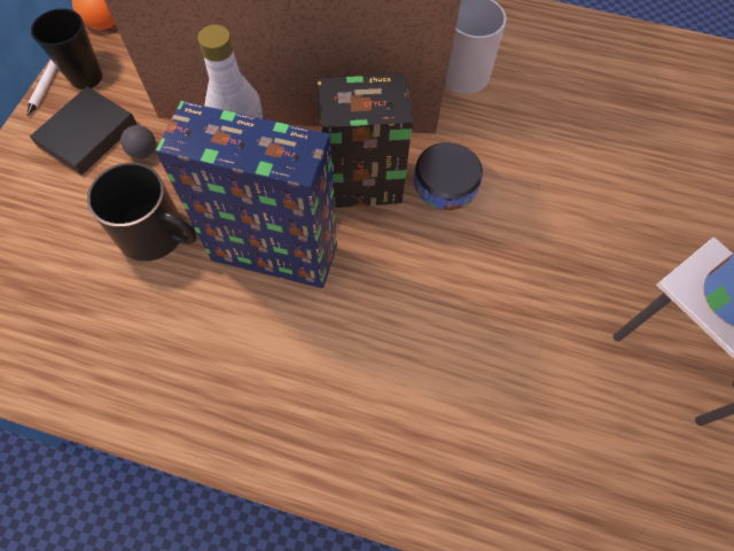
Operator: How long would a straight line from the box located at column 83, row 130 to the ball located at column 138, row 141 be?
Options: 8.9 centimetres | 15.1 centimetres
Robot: 8.9 centimetres
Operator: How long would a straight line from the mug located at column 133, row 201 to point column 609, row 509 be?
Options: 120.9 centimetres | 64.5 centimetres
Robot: 64.5 centimetres
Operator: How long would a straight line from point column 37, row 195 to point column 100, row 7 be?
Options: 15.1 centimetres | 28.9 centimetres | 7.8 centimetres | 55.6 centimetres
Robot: 28.9 centimetres
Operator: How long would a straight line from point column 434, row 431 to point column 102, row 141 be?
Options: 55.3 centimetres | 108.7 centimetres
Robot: 55.3 centimetres
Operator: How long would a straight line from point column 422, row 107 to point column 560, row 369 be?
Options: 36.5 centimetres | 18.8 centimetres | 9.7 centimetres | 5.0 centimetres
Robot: 36.5 centimetres
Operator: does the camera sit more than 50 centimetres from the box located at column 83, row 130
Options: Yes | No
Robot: Yes
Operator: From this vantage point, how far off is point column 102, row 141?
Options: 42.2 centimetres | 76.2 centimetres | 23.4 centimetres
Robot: 76.2 centimetres
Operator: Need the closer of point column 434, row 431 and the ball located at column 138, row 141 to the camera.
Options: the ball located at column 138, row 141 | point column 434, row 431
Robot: point column 434, row 431
